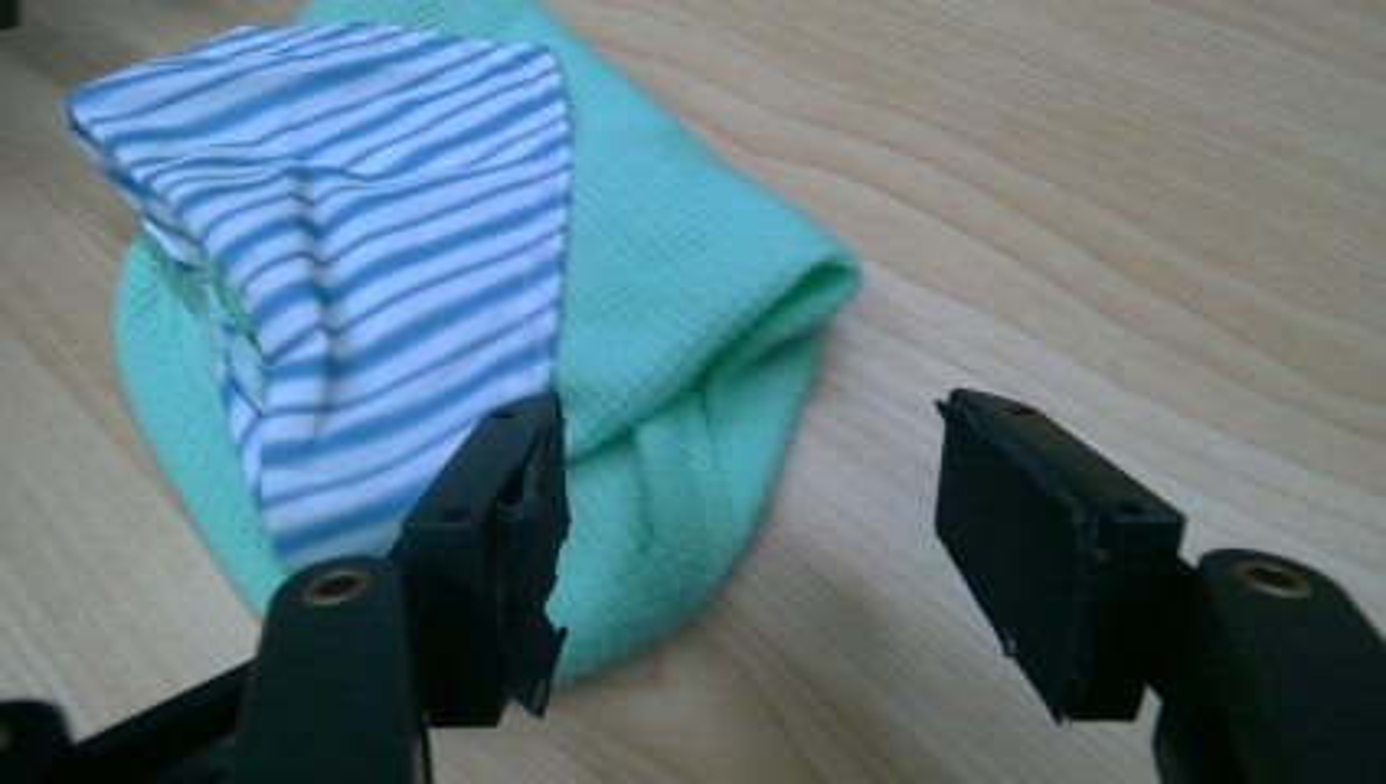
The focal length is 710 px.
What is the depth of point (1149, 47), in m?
0.18
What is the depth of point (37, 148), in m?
0.19
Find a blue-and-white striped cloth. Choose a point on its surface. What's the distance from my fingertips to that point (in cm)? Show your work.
Where the fingertips would meet: pixel (747, 446), depth: about 11.2 cm
Blue-and-white striped cloth: pixel (357, 230), depth: about 14.7 cm
Ahead = object depth - fingertip depth = 14.7 - 11.2 = 3.5 cm
Right of the fingertips: about -7.8 cm
Down from the fingertips: about -4.2 cm
Total distance = sqrt(ahead^2 + right^2 + down^2) = sqrt(3.5^2 + (-7.8)^2 + (-4.2)^2) = 9.5 cm
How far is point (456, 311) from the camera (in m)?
0.14
